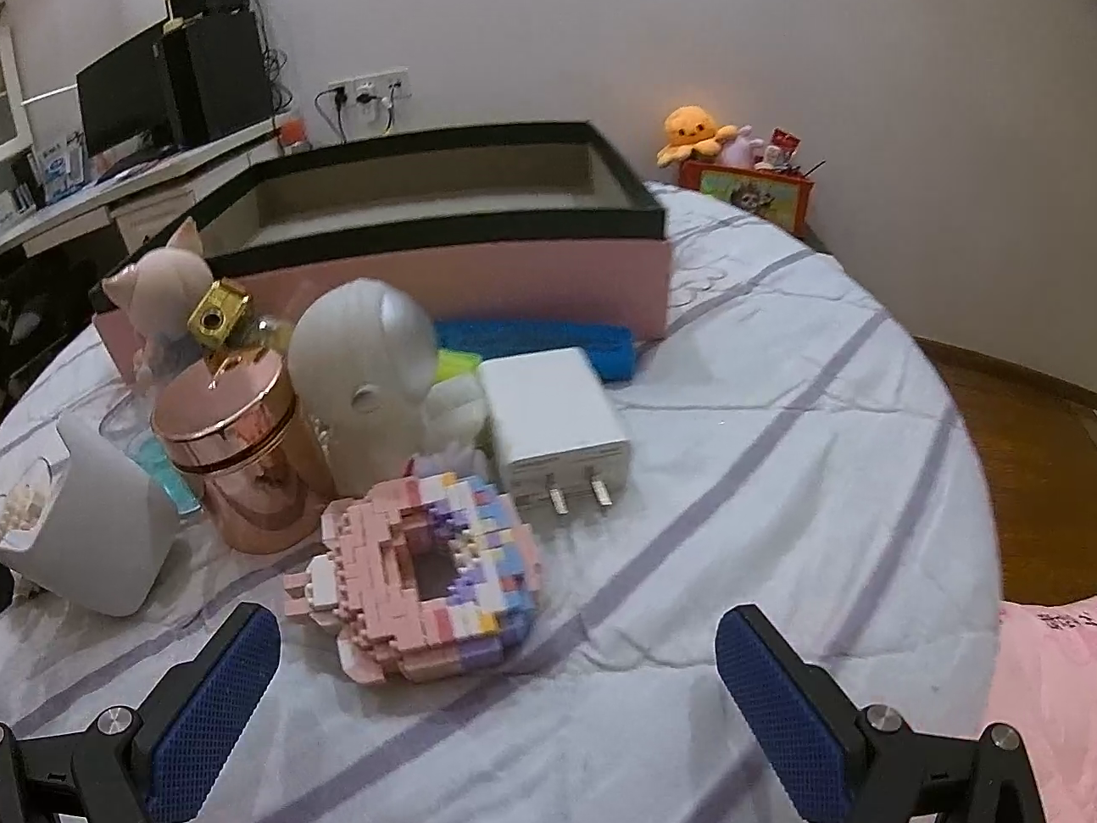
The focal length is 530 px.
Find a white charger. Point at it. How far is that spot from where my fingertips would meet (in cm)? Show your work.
Where the fingertips would meet: pixel (498, 606), depth ≈ 12.9 cm
White charger: pixel (558, 436), depth ≈ 14.8 cm
Ahead = object depth − fingertip depth = 14.8 − 12.9 = 1.9 cm
Right of the fingertips ≈ 1.7 cm
Down from the fingertips ≈ -4.4 cm
Total distance = √(ahead² + right² + down²) = √(1.9² + 1.7² + (-4.4)²) = 5.1 cm
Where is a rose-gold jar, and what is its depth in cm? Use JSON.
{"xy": [238, 436], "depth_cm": 12.5}
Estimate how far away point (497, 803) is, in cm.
9.5
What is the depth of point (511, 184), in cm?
36.8
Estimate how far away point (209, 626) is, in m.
0.130
